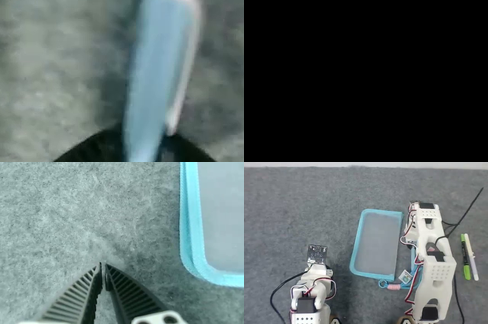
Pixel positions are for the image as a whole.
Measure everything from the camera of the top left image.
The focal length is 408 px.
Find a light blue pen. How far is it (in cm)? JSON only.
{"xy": [160, 41], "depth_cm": 10.0}
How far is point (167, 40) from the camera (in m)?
0.099
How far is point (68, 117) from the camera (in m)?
0.117
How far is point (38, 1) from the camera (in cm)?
9.7
